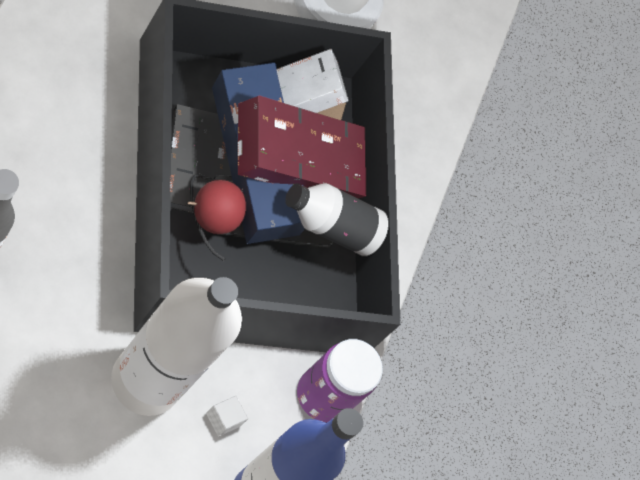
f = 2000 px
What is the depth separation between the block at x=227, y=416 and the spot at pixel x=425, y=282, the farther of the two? 0.98 m
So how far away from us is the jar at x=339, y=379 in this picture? 2.36 m
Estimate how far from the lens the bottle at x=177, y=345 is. 2.19 m
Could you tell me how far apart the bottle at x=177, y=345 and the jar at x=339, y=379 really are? 0.25 m
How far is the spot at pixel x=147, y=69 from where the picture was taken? 2.51 m
